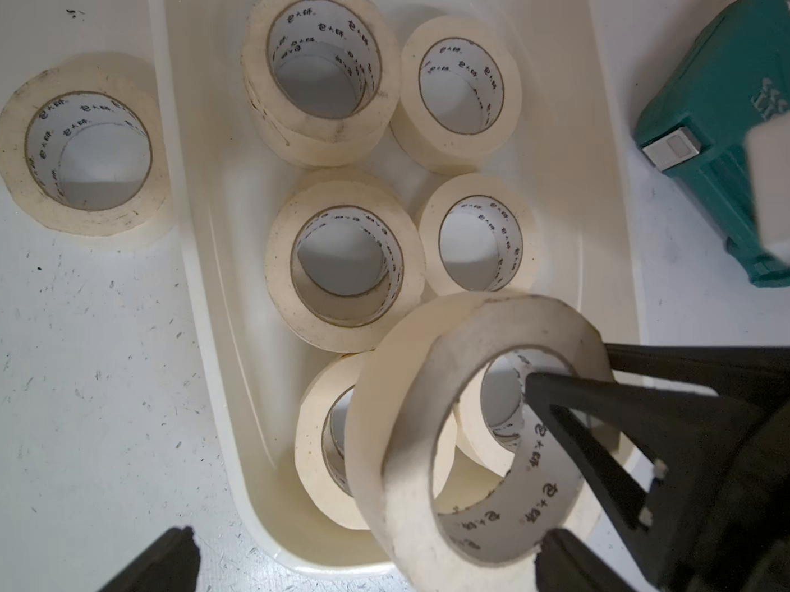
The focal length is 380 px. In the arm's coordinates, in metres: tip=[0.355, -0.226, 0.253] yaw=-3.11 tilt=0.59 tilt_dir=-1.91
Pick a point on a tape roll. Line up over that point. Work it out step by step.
Tape roll: at (409, 466)
Going straight down, the gripper lands at: (311, 434)
Gap right in the image: about 0.022 m
Gap up in the image: about 0.011 m, ignoring height (the point only appears below the landing spot because of the viewpoint)
Image right, in the arm's axes = (cos(yaw), sin(yaw)) = (cos(-3.11), sin(-3.11)) = (-1.000, -0.032)
Image up, in the arm's axes = (-sin(yaw), cos(yaw)) = (0.032, -1.000)
Move = gap right * image right + gap up * image up = 0.022 * (-1.000, -0.032) + 0.011 * (0.032, -1.000) = (-0.022, -0.012) m
Goal = tip + move = (0.355, -0.226) + (-0.022, -0.012) = (0.333, -0.238) m
Length of the move = sqrt((-0.022)^2 + (-0.012)^2) = 0.025 m
Already lined up (within 0.02 m)? 0.025 >= 0.02, so no
